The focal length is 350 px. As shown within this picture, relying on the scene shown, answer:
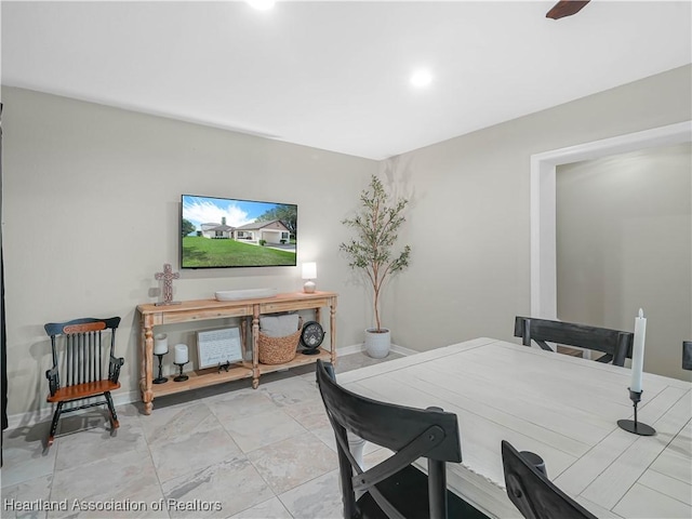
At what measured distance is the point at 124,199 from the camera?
303cm

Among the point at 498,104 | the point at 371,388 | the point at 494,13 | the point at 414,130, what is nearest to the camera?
the point at 371,388

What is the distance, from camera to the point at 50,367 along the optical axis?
8.89 feet

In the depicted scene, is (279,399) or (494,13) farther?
(279,399)

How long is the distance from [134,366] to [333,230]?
2493 millimetres

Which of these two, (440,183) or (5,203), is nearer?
(5,203)

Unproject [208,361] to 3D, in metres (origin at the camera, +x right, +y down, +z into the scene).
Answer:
(-1.28, 0.95, 3.24)

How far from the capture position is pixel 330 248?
14.1 ft

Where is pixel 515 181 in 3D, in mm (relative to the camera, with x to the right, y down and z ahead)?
(1598, -740, 3283)

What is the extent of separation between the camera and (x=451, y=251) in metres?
3.88

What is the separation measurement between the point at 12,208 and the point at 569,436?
363 centimetres

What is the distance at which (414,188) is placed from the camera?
429 centimetres

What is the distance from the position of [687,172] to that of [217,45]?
4171mm

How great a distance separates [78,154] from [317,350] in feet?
9.41

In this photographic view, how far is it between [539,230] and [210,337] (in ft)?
10.4

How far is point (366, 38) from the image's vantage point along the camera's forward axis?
6.69 ft

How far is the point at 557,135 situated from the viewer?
2971 mm

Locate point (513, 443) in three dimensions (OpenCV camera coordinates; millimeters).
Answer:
(448, 494, 933)

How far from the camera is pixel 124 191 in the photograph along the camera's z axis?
3.03 meters

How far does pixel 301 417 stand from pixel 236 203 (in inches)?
83.1

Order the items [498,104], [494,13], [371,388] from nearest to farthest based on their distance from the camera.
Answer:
[371,388] → [494,13] → [498,104]

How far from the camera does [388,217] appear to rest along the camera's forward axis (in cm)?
461
